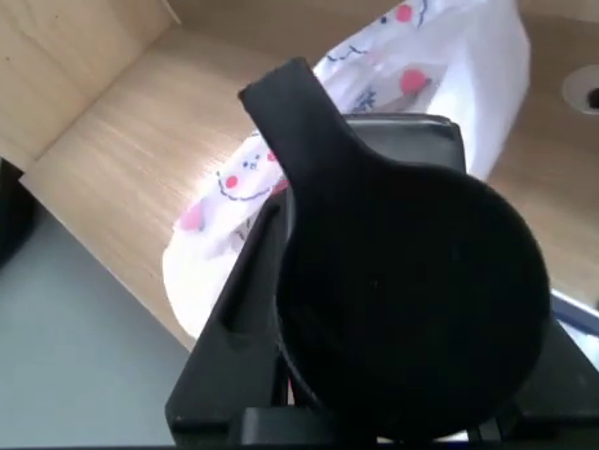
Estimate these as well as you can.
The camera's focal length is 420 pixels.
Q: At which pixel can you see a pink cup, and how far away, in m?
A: Not found
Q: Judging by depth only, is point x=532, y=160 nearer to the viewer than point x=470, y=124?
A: No
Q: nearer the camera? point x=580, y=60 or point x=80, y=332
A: point x=580, y=60
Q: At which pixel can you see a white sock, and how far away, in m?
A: No white sock visible
